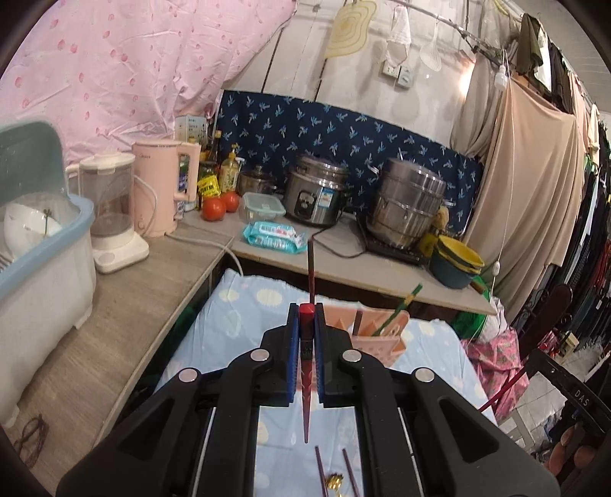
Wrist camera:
From this vantage point, how far off is the spot at 490,327? Use centimetres.
Answer:
~80.3 cm
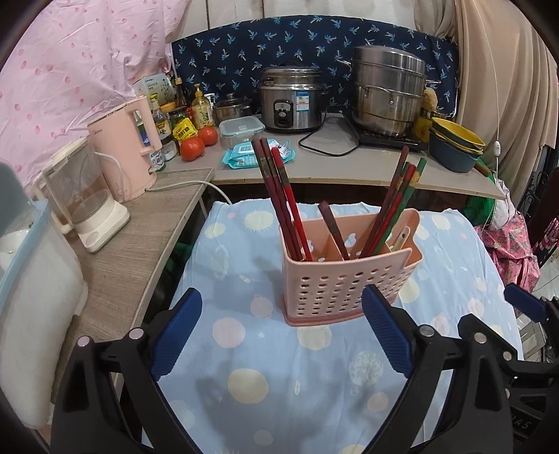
From this vantage point, how far off is the spot at 130,263? Use centimetres.
Answer:
~31.7 cm
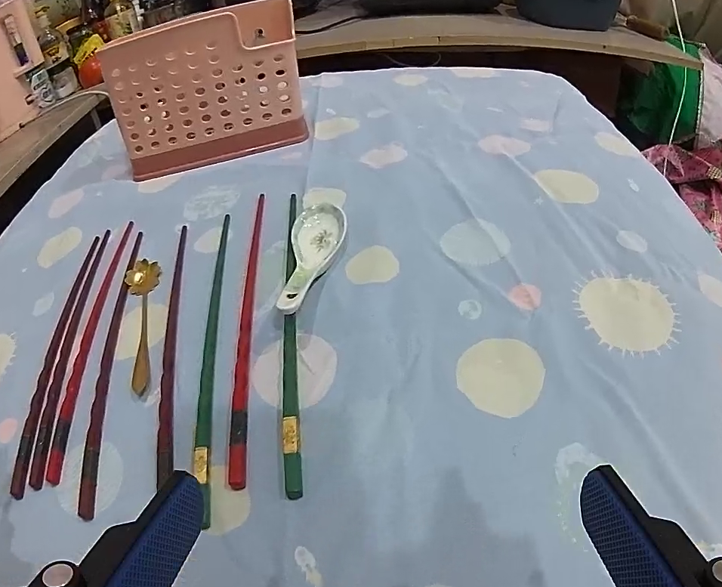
From this vantage point, how far off is the spot at 436,84? Use centimetres.
Answer:
~53.6 cm
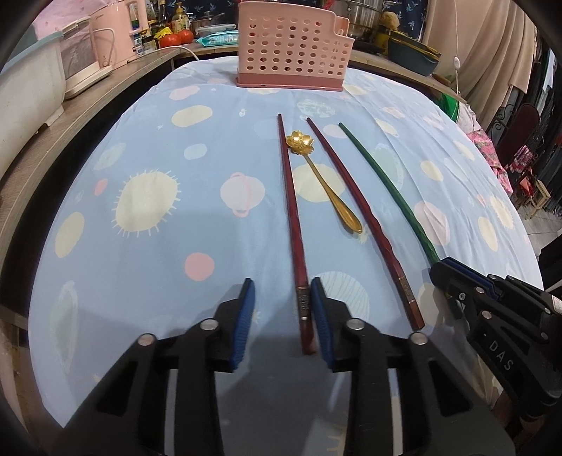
From this vantage point, how far off is the spot at 166,388? Use centimetres.
Answer:
~5.5 cm
